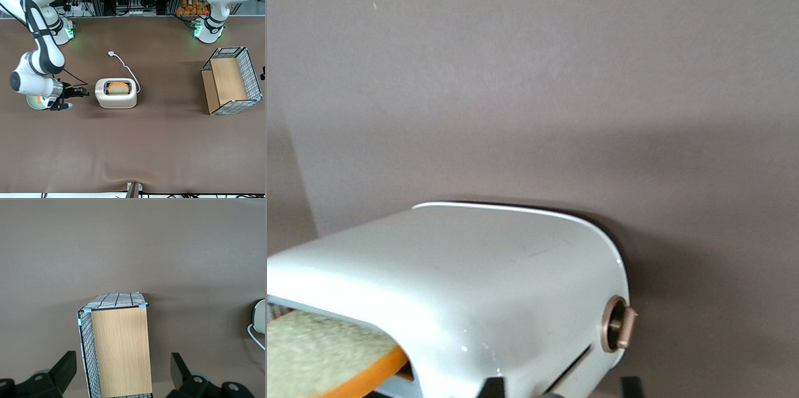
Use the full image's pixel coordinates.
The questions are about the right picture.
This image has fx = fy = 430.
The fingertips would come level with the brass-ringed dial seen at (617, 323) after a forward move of 13.8 cm.
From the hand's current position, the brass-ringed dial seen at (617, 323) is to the right.
